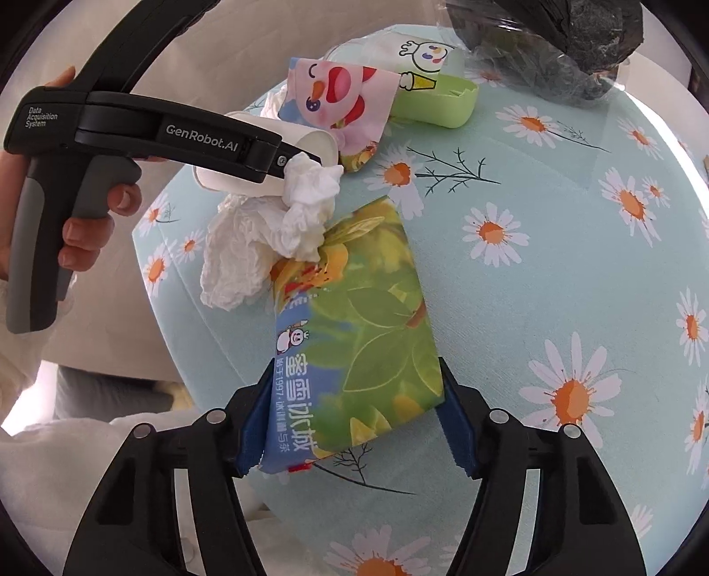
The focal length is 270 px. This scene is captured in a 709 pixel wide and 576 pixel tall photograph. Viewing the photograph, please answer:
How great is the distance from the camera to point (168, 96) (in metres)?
0.320

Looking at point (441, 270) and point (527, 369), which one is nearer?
point (527, 369)

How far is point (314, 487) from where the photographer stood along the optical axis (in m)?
0.116

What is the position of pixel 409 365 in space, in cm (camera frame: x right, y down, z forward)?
(2.0, 2.5, 9.2)

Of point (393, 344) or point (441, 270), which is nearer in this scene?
point (393, 344)

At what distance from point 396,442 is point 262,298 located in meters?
0.115

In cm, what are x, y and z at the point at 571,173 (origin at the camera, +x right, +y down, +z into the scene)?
(15.5, -8.7, 13.3)

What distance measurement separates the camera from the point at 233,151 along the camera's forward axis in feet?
0.291

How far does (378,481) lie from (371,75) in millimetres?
225

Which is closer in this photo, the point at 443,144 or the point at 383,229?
the point at 383,229

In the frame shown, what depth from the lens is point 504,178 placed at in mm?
147

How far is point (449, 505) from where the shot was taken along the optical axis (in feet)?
0.313

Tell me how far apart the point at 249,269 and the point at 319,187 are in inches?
2.19

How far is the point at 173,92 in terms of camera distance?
323 mm

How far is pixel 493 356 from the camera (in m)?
0.116

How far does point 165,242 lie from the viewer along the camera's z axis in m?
0.232

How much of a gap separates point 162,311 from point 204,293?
0.080 metres
